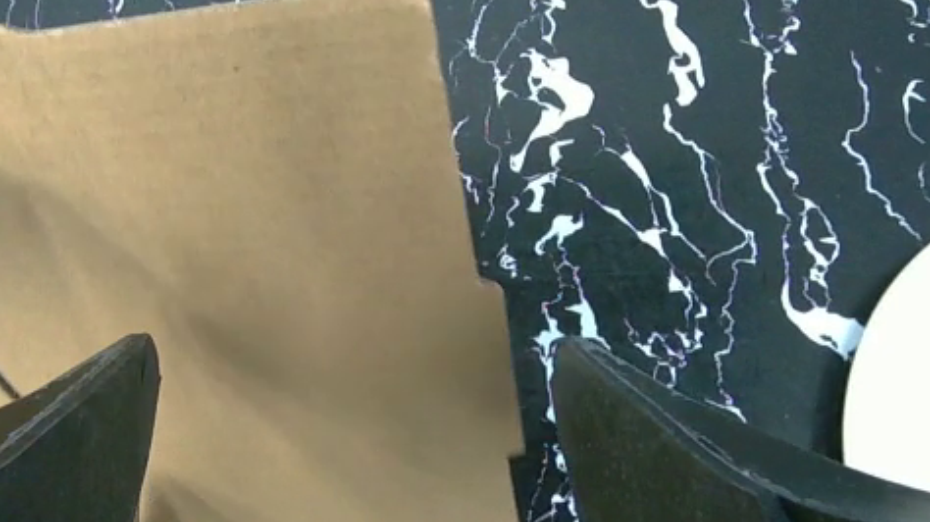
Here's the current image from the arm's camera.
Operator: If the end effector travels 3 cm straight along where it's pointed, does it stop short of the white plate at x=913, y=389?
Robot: yes
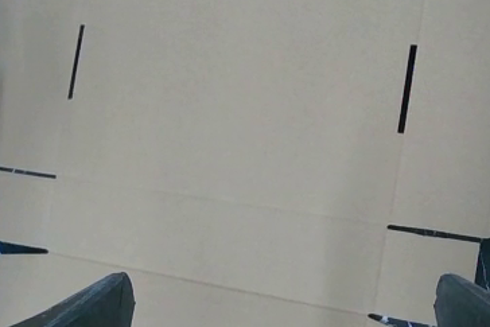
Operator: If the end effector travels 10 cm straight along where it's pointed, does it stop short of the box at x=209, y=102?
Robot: yes
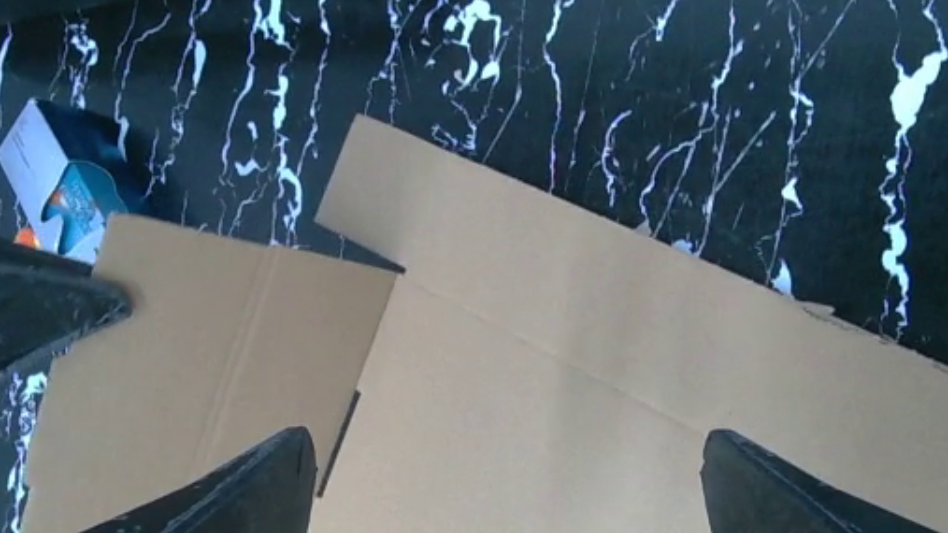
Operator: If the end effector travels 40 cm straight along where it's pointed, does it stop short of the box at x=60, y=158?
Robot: no
